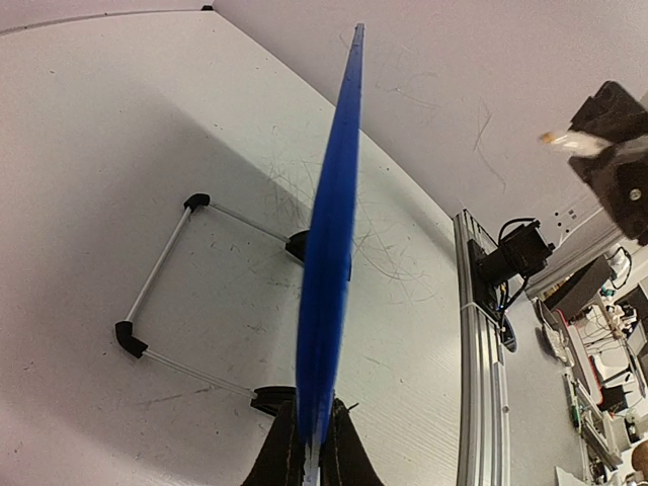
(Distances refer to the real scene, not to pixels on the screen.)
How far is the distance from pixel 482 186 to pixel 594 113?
555 millimetres

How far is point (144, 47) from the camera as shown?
0.390 m

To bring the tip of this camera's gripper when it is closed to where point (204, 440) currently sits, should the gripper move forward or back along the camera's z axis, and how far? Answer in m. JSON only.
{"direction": "forward", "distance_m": 0.091}

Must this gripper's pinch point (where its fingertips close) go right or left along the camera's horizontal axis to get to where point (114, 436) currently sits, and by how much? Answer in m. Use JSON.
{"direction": "left", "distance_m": 0.116}

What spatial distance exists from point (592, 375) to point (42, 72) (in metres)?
1.501

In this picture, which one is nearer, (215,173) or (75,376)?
(75,376)

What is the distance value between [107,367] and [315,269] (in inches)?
7.67

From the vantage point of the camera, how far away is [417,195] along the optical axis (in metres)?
0.672

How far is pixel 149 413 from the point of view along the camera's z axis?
0.572ft

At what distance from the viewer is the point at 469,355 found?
434 millimetres

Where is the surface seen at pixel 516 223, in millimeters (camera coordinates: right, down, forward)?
(471, -32, 712)

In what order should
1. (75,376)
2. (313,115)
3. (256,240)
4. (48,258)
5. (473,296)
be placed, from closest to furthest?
(75,376) → (48,258) → (256,240) → (473,296) → (313,115)

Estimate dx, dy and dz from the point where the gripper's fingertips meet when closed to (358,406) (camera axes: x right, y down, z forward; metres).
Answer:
(0.038, 0.098, 0.184)

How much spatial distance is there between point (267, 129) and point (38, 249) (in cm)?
33.8

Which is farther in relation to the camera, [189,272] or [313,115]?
[313,115]

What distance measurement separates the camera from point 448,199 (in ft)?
2.427

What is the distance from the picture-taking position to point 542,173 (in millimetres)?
634

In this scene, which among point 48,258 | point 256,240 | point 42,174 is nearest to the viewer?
point 48,258

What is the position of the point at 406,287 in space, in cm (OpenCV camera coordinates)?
(12.0, 6.6, 43.9)

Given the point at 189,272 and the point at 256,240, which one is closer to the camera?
the point at 189,272

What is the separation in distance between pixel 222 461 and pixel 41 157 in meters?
0.266

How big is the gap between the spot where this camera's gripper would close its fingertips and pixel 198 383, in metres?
0.146

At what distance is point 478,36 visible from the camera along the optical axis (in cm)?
54.3

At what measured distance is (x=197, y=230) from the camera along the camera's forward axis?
11.14 inches

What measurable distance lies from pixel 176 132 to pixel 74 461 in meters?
0.313

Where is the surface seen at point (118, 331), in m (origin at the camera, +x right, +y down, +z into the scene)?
(-0.126, 0.061, 0.190)

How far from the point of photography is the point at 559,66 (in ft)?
1.674
